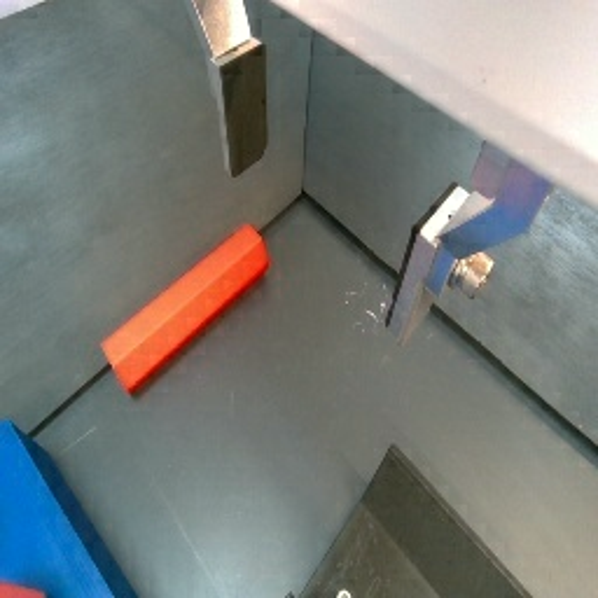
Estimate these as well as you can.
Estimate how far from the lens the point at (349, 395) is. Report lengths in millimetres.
306 mm
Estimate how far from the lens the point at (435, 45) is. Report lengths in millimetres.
64 mm
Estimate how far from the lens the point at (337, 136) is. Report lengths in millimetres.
387 mm
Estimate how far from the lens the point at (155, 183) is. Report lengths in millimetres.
326 mm
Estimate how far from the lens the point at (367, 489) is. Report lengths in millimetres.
258 mm
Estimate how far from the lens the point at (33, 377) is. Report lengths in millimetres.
286 mm
